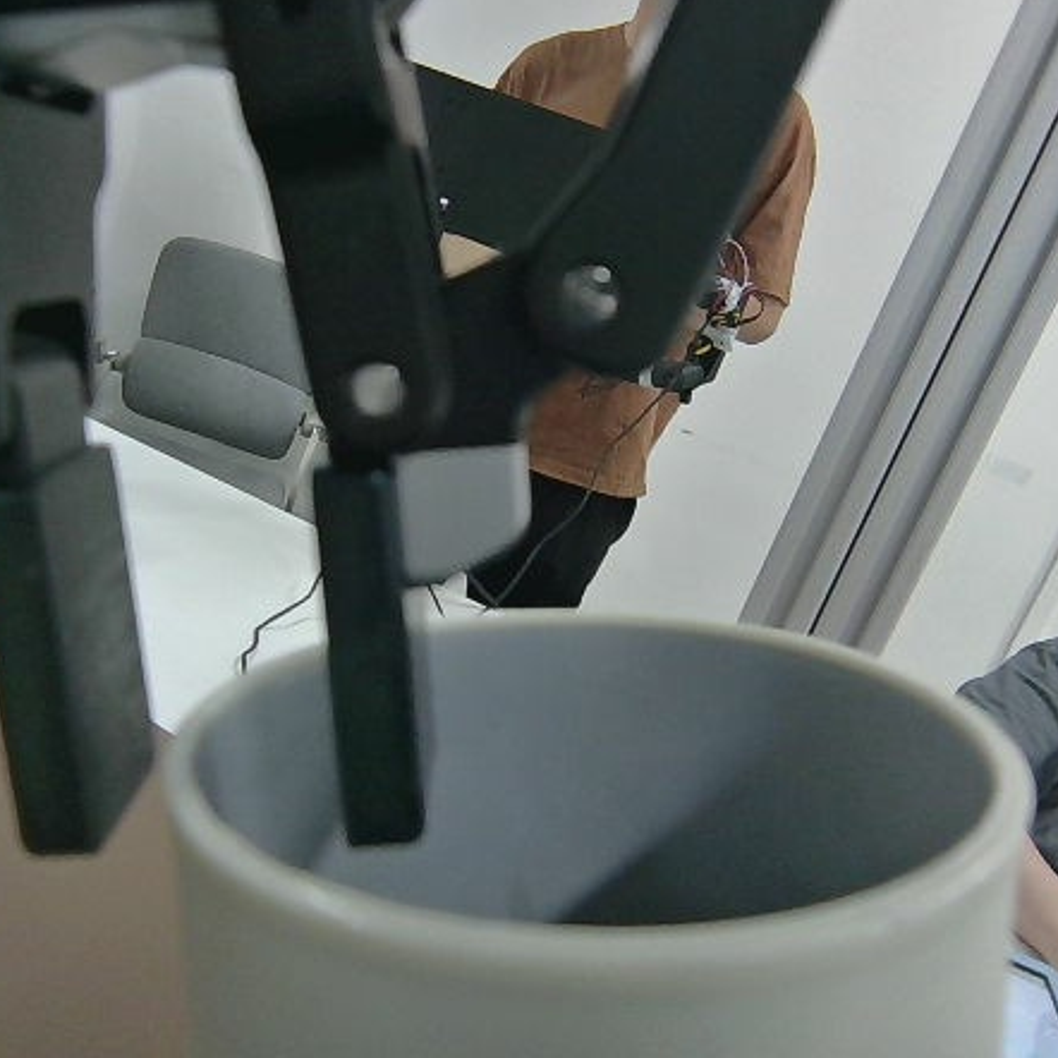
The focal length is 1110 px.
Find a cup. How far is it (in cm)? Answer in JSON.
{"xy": [709, 841], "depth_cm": 14.8}
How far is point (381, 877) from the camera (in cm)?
14.6
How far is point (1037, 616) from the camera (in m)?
2.259
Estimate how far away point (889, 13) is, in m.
2.167
